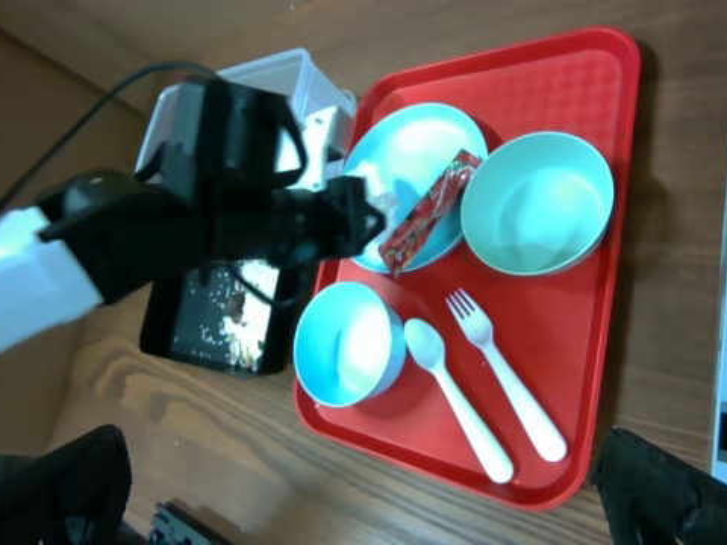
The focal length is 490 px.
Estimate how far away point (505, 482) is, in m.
0.384
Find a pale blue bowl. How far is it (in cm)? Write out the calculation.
Location: (538, 199)
Endpoints: (537, 133), (537, 274)
Apparent span = 274 - 133 = 141 px
Physical span ≈ 11.6 cm
Depth = focal length * physical span / apparent span = 490 * 11.6 / 141 = 40.3 cm
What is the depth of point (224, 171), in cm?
31.4
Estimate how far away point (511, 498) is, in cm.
37.0
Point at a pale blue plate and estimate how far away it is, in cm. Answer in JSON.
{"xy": [417, 138], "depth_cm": 53.1}
